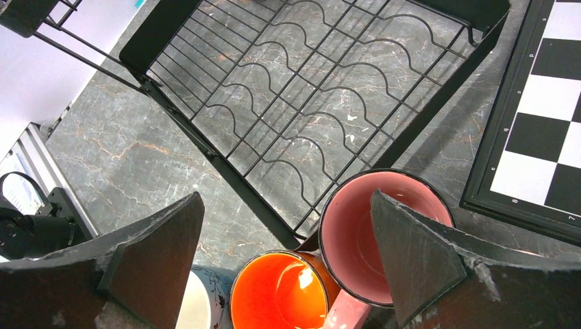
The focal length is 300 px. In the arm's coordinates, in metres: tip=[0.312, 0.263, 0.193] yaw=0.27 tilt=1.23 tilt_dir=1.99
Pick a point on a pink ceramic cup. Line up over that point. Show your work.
Pink ceramic cup: at (353, 195)
Going straight down, the gripper lands at: (321, 216)
Error right in the picture ≈ 0.020 m
Error up in the picture ≈ 0.017 m
Picture right, in the arm's axes = (cos(yaw), sin(yaw)) = (cos(0.27), sin(0.27)) = (0.964, 0.267)
Picture up, in the arm's axes = (-sin(yaw), cos(yaw)) = (-0.267, 0.964)
Move = error right × picture right + error up × picture up = 0.020 × (0.964, 0.267) + 0.017 × (-0.267, 0.964) = (0.015, 0.022) m
New position = tip + move = (0.312, 0.263) + (0.015, 0.022) = (0.327, 0.285) m
Distance to move = √(0.015² + 0.022²) = 0.027 m
Lined up already (within 0.02 m)? 0.027 ≥ 0.02, so no
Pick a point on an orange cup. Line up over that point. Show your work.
Orange cup: at (285, 288)
Going straight down, the gripper lands at: (321, 216)
Error right in the picture ≈ -0.067 m
Error up in the picture ≈ -0.055 m
Picture right, in the arm's axes = (cos(yaw), sin(yaw)) = (cos(0.27), sin(0.27)) = (0.964, 0.267)
Picture up, in the arm's axes = (-sin(yaw), cos(yaw)) = (-0.267, 0.964)
Move = error right × picture right + error up × picture up = -0.067 × (0.964, 0.267) + (-0.055) × (-0.267, 0.964) = (-0.050, -0.071) m
New position = tip + move = (0.312, 0.263) + (-0.050, -0.071) = (0.262, 0.192) m
Distance to move = √((-0.050)² + (-0.071)²) = 0.087 m
Lined up already (within 0.02 m)? 0.087 ≥ 0.02, so no
